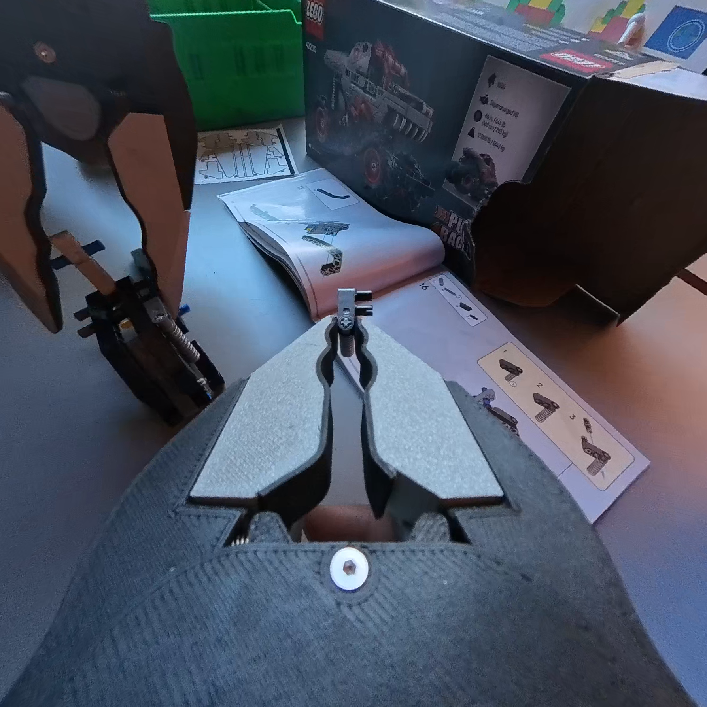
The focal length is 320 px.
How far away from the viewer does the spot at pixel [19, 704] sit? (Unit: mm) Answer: 40mm
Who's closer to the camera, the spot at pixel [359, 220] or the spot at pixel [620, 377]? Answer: the spot at pixel [620, 377]
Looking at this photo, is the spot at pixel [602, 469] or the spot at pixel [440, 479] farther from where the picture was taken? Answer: the spot at pixel [602, 469]
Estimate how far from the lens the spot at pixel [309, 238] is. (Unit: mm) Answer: 240mm
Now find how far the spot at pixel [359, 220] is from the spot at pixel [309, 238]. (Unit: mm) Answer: 80mm
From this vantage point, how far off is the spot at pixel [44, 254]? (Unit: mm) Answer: 142mm
